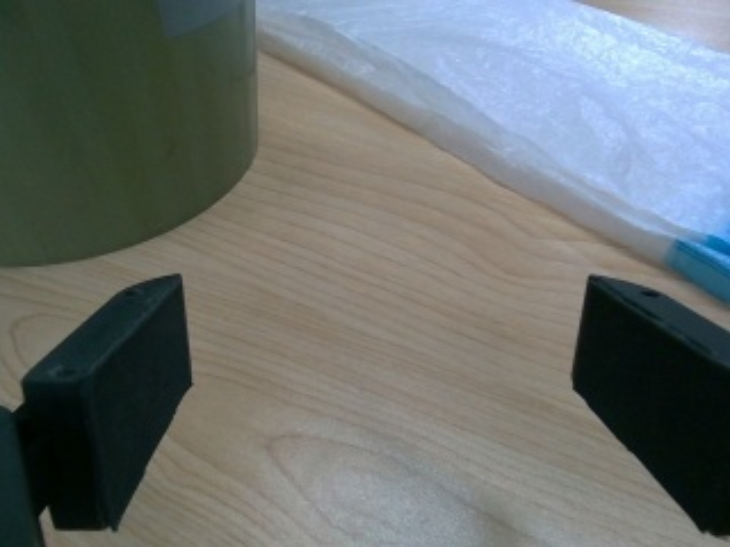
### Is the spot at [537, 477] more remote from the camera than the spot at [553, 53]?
No.

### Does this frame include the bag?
Yes.

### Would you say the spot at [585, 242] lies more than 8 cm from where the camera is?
Yes.

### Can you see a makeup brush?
No.

